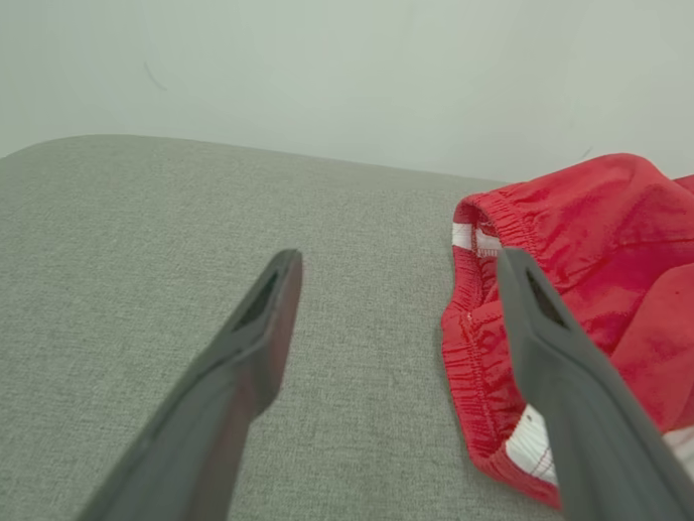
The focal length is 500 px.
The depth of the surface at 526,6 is 0.511 m.
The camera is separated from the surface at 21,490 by 0.187 m.
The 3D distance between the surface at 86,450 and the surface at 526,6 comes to 0.558 m.
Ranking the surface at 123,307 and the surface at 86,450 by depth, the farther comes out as the surface at 123,307.
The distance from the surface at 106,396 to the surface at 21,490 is 0.042 m.
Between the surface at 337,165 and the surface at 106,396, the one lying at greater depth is the surface at 337,165.
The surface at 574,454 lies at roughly 0.068 m from the camera.
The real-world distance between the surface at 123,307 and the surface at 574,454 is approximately 0.239 m.
